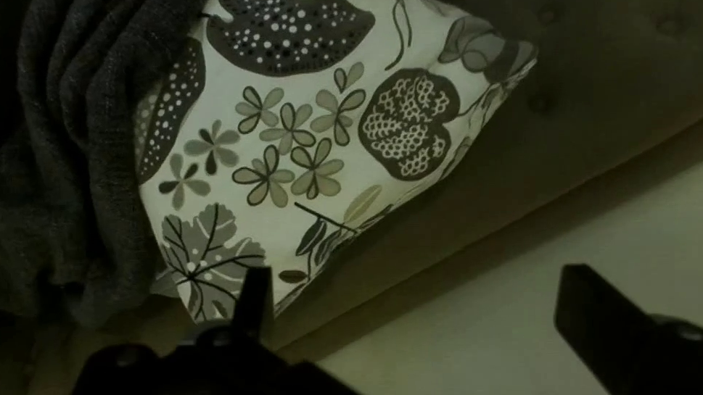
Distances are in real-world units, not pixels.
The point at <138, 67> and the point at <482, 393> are 565 millimeters apart.
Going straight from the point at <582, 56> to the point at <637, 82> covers 68 millimeters.
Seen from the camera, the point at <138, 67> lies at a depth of 471 millimeters.
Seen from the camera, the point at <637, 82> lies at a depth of 612 millimeters.
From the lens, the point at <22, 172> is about 554 millimeters away.
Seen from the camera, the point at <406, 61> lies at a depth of 526 millimeters.
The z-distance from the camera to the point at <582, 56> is 645 millimeters.
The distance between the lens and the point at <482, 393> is 695 millimeters.
